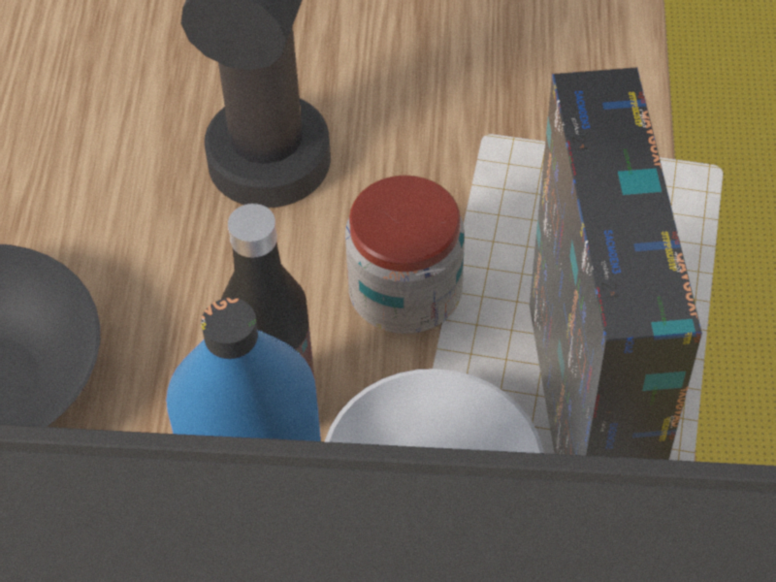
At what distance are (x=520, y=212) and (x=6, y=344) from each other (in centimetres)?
42.3

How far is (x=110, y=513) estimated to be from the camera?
2.318ft

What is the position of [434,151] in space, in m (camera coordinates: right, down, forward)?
(0.039, -0.117, 1.347)

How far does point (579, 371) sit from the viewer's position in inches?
40.32

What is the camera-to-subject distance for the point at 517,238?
1293 millimetres

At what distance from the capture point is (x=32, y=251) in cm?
122.7

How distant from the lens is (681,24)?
2.58m

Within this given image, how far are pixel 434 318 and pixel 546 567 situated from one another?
519 millimetres

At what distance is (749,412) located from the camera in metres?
2.17

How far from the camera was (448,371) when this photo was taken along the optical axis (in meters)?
1.17

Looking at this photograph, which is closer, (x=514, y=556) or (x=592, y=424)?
(x=514, y=556)

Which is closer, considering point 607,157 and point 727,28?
point 607,157

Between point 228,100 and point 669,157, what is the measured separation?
1.224 ft

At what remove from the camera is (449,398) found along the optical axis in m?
1.18

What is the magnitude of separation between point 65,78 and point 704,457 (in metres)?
1.09

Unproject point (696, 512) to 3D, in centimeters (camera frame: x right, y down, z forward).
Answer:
(12.9, 9.2, 66.8)

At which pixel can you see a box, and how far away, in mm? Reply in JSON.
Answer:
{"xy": [609, 275], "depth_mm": 943}
